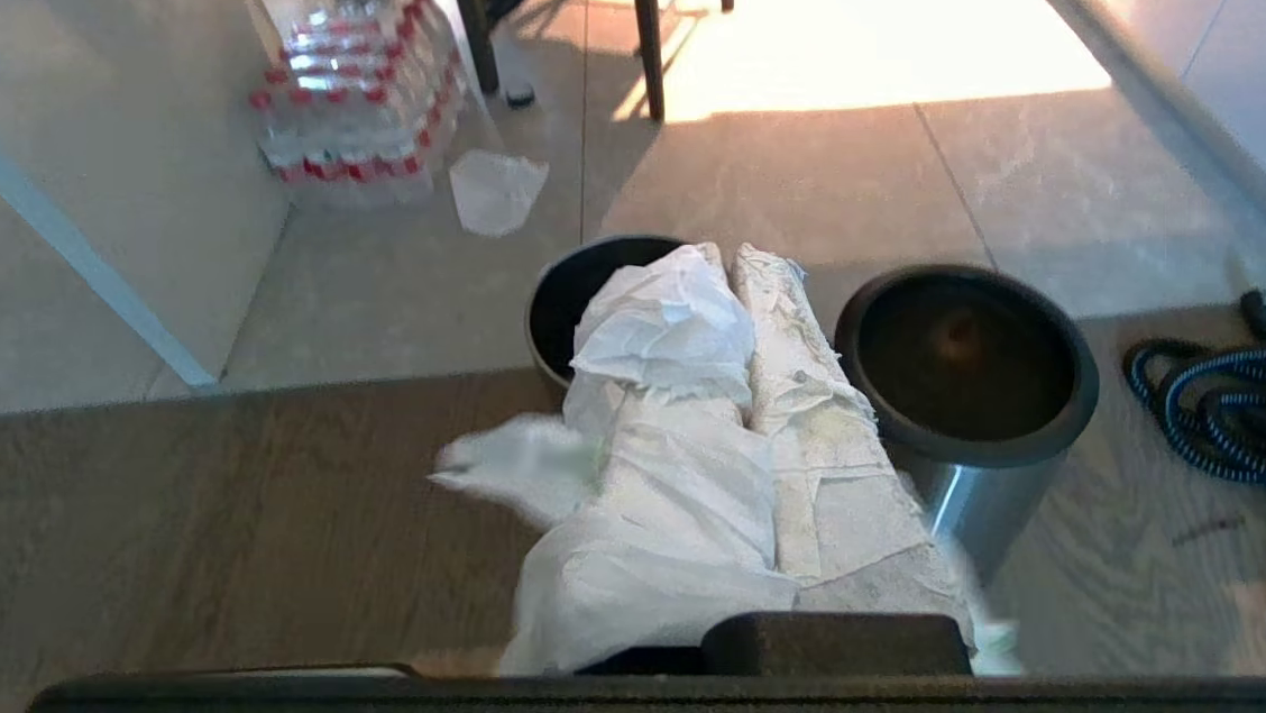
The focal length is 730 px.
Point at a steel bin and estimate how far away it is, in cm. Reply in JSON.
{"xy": [556, 298], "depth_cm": 70.6}
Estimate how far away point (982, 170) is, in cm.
119.8
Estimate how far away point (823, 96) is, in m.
1.36
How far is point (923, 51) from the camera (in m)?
1.44
